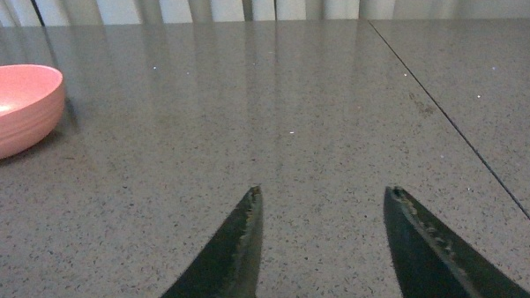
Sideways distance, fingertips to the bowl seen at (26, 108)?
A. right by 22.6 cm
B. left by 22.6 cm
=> B.
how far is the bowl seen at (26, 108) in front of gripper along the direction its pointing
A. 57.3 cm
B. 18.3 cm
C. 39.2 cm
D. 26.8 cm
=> B.
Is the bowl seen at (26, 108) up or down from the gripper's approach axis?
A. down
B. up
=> A.
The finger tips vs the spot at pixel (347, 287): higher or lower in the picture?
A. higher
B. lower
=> A.
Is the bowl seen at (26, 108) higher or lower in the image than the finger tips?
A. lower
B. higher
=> B.
